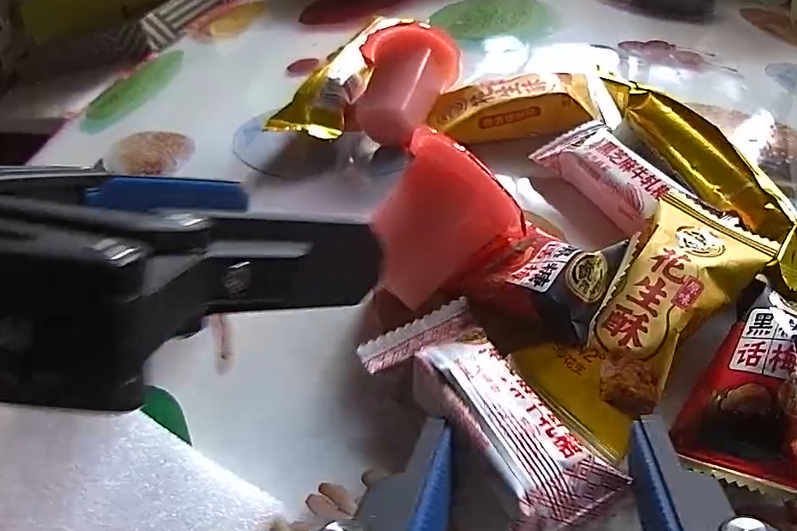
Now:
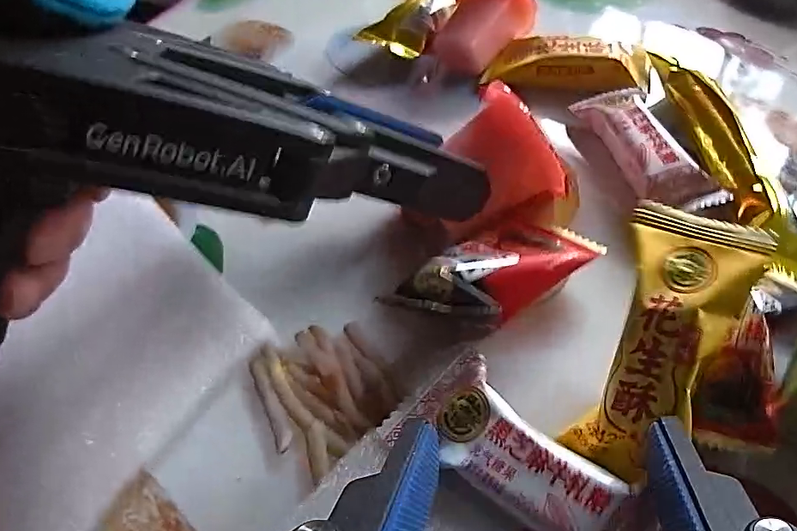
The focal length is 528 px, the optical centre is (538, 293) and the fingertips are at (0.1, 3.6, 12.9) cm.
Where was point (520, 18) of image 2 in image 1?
[442, 70]
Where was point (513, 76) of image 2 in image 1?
[457, 135]
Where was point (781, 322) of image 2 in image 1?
out of view
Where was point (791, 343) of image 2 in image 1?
out of view
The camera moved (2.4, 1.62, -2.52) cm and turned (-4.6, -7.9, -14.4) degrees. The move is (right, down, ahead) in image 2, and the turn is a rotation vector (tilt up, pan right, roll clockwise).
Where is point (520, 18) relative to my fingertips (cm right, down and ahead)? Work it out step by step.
In image 1: (442, 70)
Lens distortion: significant, but it mostly cancels in the depth
Without the rotation = (442, 70) rotated by (4.6, 7.9, 14.4) degrees = (578, 12)
Parallax in x = 578 − 520 = 58 px
Pixels from centre = 578 − 538 = 40 px
Depth = (focal length × move right − pixels from centre × move ahead) ÷ parallax = (528 × 2.4 − 40 × (-2.52)) ÷ 58 = (1267.2 − (-100.8)) ÷ 58 = 1368 ÷ 58 = 23.6 cm
Right of the camera ≈ -0.9 cm
Down from the camera ≈ -13.6 cm
Offset = (right, down, depth) − fingertips = (-0.9, -13.6, 23.6) − (0.1, 3.6, 12.9) = (-1.0, -17.2, 10.7) cm
Between the fingers? no
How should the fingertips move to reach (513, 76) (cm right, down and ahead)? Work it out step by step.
In image 1: (457, 135)
Lens distortion: small
Without the rotation = (457, 135) rotated by (4.6, 7.9, 14.4) degrees = (576, 83)
Parallax in x = 576 − 513 = 63 px
Pixels from centre = 576 − 538 = 38 px
Depth = (focal length × move right − pixels from centre × move ahead) ÷ parallax = (528 × 2.4 − 38 × (-2.52)) ÷ 63 = (1267.2 − (-95.76)) ÷ 63 = 1362.96 ÷ 63 = 21.6 cm
Right of the camera ≈ -1.1 cm
Down from the camera ≈ -9.5 cm
Offset = (right, down, depth) − fingertips = (-1.1, -9.5, 21.6) − (0.1, 3.6, 12.9) = (-1.2, -13.1, 8.7) cm
Between the fingers? no
